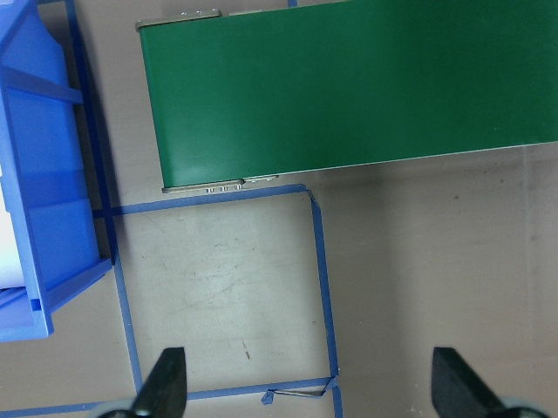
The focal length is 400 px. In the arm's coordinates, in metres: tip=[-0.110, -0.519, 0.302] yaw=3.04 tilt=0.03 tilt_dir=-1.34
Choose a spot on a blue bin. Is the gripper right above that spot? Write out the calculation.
Blue bin: pixel (51, 261)
Spot straight below the gripper: (296, 236)
Error right in the picture ≈ -0.227 m
Error up in the picture ≈ -0.002 m
Picture right, in the arm's axes = (cos(yaw), sin(yaw)) = (cos(3.04), sin(3.04)) = (-0.995, 0.101)
Picture up, in the arm's axes = (-sin(yaw), cos(yaw)) = (-0.101, -0.995)
Move = error right × picture right + error up × picture up = -0.227 × (-0.995, 0.101) + (-0.002) × (-0.101, -0.995) = (0.226, -0.021) m
New position = tip + move = (-0.110, -0.519) + (0.226, -0.021) = (0.116, -0.540) m
Distance to move = √(0.226² + (-0.021)²) = 0.227 m
Lined up (within 0.02 m)? 0.227 ≥ 0.02, so no
